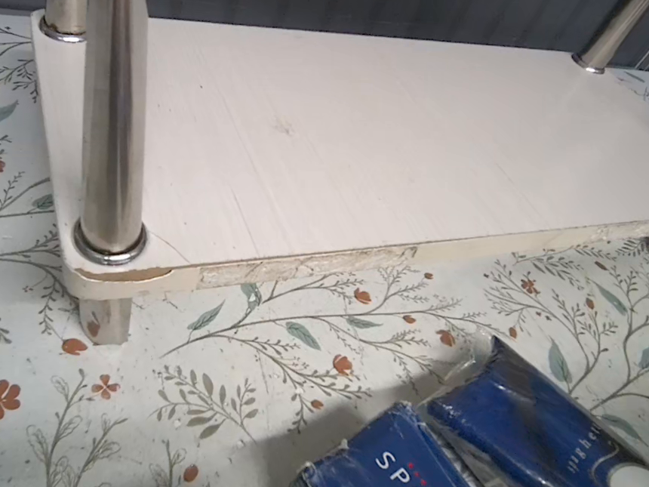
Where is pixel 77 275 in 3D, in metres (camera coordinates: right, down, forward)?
(-0.097, 0.012, 0.185)

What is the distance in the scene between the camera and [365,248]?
0.255 meters

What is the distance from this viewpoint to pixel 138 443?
21.2cm

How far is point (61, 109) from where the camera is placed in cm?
24.0

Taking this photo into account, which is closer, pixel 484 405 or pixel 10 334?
pixel 10 334

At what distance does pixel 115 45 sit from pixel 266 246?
0.111m

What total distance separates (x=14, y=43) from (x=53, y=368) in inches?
10.79

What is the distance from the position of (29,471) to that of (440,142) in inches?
11.37

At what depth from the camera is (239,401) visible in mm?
247

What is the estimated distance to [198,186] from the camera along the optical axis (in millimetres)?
240

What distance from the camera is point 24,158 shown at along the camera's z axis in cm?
29.6

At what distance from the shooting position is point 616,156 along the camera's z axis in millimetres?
417

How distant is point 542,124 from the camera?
1.355 ft

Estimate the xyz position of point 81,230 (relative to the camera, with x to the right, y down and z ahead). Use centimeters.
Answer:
(-9.8, -0.5, 19.0)

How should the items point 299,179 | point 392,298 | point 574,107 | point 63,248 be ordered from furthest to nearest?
point 574,107, point 392,298, point 299,179, point 63,248

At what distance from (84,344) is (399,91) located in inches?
10.25

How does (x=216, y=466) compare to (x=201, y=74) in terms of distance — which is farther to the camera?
(x=201, y=74)

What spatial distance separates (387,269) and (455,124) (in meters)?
0.101

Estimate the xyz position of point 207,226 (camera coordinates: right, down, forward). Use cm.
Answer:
(-5.4, -0.7, 22.5)

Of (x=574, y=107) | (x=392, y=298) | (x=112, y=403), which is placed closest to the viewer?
(x=112, y=403)

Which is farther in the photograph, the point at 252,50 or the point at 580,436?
the point at 252,50

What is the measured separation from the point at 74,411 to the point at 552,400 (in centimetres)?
22.6

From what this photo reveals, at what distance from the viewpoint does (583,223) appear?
0.339 metres
